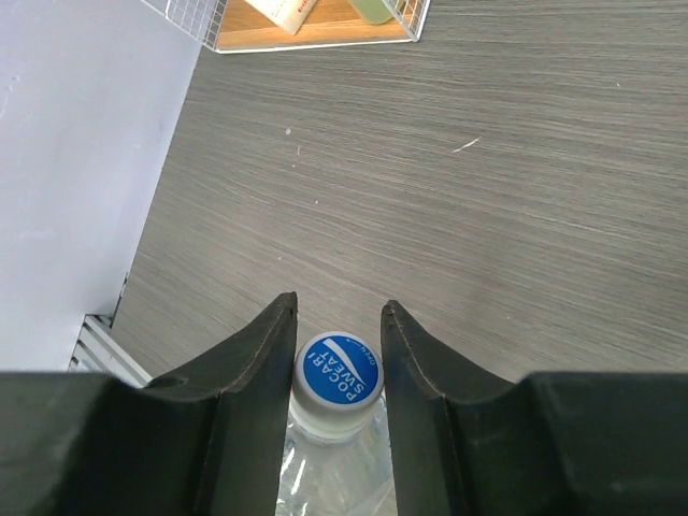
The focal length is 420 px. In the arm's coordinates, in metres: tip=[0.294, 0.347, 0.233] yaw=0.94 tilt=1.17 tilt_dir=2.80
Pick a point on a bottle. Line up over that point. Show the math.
Bottle: at (335, 414)
Going straight down, the gripper lands at: (497, 328)
Gap right in the image ≈ 0.011 m (measured parallel to the ground, though from here the point appears left of the landing spot)
Gap up in the image ≈ -0.033 m
Image right, in the arm's axes = (cos(yaw), sin(yaw)) = (cos(0.94), sin(0.94)) = (0.590, 0.808)
Image up, in the arm's axes = (-sin(yaw), cos(yaw)) = (-0.808, 0.590)
Move = gap right × image right + gap up × image up = 0.011 × (0.590, 0.808) + (-0.033) × (-0.808, 0.590) = (0.033, -0.011) m
Target = tip + move = (0.294, 0.347) + (0.033, -0.011) = (0.327, 0.336) m
Length of the move = √(0.033² + (-0.011)²) = 0.035 m
Lined up to begin with (within 0.02 m)? 0.035 ≥ 0.02, so no
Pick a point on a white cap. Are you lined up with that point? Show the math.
White cap: at (338, 370)
Going straight down, the gripper lands at: (497, 328)
Gap right in the image ≈ 0.010 m (measured parallel to the ground, though from here the point appears left of the landing spot)
Gap up in the image ≈ -0.020 m
Image right, in the arm's axes = (cos(yaw), sin(yaw)) = (cos(0.94), sin(0.94)) = (0.590, 0.808)
Image up, in the arm's axes = (-sin(yaw), cos(yaw)) = (-0.808, 0.590)
Move = gap right × image right + gap up × image up = 0.010 × (0.590, 0.808) + (-0.020) × (-0.808, 0.590) = (0.022, -0.004) m
Target = tip + move = (0.294, 0.347) + (0.022, -0.004) = (0.316, 0.343) m
Length of the move = √(0.022² + (-0.004)²) = 0.022 m
Lined up (within 0.02 m)? 0.022 ≥ 0.02, so no
